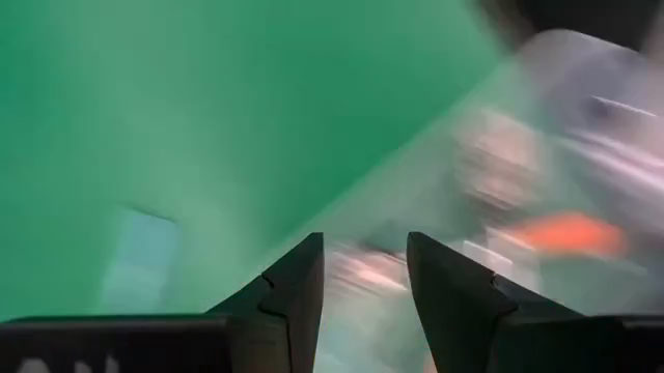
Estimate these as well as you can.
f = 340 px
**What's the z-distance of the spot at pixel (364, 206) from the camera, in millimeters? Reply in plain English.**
The spot at pixel (364, 206) sits 223 mm from the camera.

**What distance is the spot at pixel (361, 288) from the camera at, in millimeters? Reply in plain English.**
From where the picture was taken, the spot at pixel (361, 288) is about 217 mm away.

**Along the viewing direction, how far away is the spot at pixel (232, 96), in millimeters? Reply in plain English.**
The z-distance from the camera to the spot at pixel (232, 96) is 222 mm.

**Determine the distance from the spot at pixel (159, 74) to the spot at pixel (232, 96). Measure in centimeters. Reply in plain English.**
The straight-line distance between the spot at pixel (159, 74) and the spot at pixel (232, 96) is 5.1 cm.

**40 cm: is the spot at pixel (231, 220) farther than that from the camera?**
nope

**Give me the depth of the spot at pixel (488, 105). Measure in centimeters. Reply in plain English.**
The distance between the lens and the spot at pixel (488, 105) is 23.2 cm.

